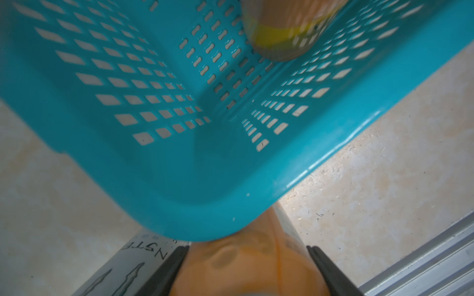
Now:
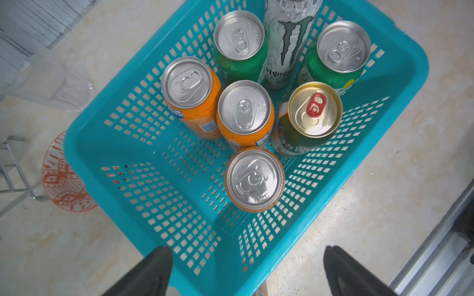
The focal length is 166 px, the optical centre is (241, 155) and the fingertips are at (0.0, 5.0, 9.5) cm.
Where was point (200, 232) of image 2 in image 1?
[169, 92]
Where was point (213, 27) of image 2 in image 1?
out of view
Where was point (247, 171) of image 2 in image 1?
out of view
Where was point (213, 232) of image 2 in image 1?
[197, 107]
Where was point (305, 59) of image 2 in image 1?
out of view
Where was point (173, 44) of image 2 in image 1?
out of view
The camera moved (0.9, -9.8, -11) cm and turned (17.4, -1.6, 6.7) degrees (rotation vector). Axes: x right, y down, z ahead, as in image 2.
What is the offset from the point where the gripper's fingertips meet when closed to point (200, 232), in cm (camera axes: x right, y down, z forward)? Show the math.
Match in image 1: (169, 92)
Lens distortion: small, but non-square pixels can throw off triangulation
Estimated depth: about 22.7 cm
Right of the camera: about -5.7 cm
Down from the camera: about 9.9 cm
From the fingertips = (right, down, depth) - fingertips = (-5.7, 9.9, 22.7) - (0.0, 5.0, 9.5) = (-5.7, 4.9, 13.2) cm
Between the fingers? no
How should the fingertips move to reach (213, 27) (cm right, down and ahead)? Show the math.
Match in image 1: out of view, so can't triangulate
Estimated depth: about 22.8 cm
Right of the camera: about -4.0 cm
Down from the camera: about -16.5 cm
From the fingertips = (right, down, depth) - fingertips = (-4.0, -16.5, 22.8) - (0.0, 5.0, 9.5) = (-4.0, -21.5, 13.3) cm
Between the fingers? no
